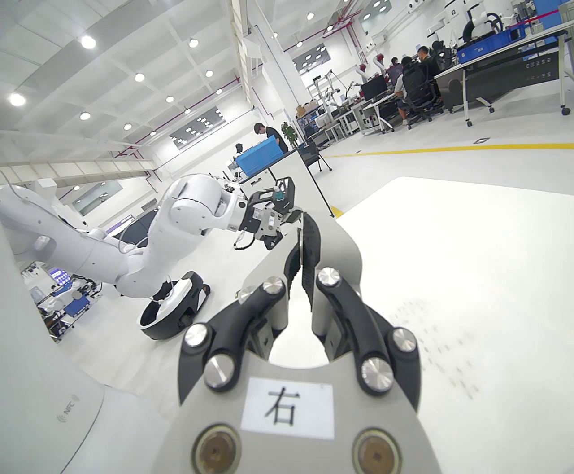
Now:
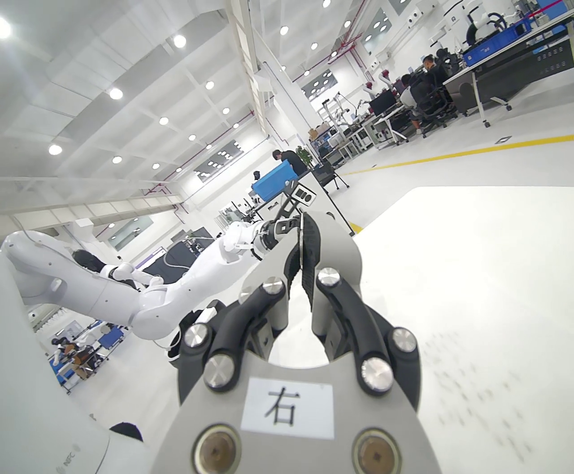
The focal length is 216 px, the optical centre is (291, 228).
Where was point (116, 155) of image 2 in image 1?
[84, 110]
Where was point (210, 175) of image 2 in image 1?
[188, 142]
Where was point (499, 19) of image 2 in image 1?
[496, 19]
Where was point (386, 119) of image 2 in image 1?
[375, 105]
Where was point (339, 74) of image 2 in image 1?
[333, 51]
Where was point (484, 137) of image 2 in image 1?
[465, 135]
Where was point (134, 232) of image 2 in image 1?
[101, 197]
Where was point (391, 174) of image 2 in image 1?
[372, 162]
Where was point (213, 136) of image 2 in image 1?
[193, 100]
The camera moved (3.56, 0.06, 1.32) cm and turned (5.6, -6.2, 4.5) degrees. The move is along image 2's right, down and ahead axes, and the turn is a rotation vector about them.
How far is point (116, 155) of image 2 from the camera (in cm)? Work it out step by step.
Same point in image 1: (84, 110)
Lens distortion: too large to triangulate
Depth ≈ 405.1 cm
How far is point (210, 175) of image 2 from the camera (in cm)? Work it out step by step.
Same point in image 1: (188, 142)
Lens distortion: small
Corrected for the turn = (188, 142) rotated by (-5.6, 6.2, -4.5) degrees = (213, 176)
Shift in x = 213 - 210 = 3 px, too small to triangulate
Depth ≈ 630.7 cm
